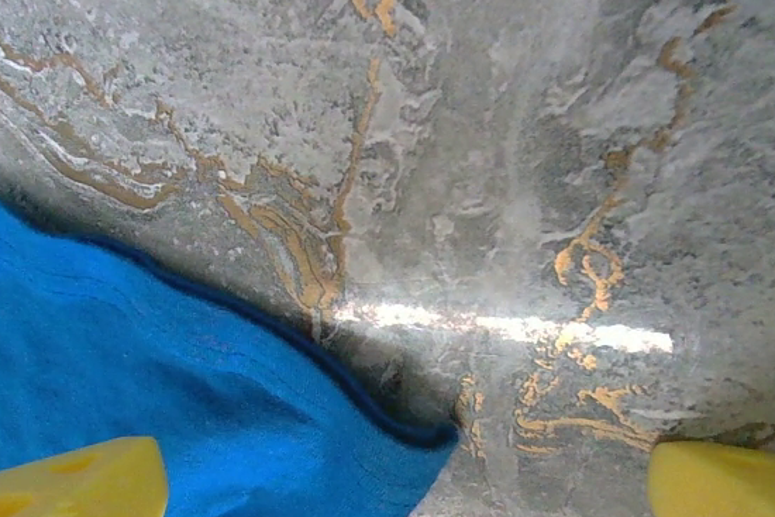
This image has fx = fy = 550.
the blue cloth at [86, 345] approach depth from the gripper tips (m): 0.042
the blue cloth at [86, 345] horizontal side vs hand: left
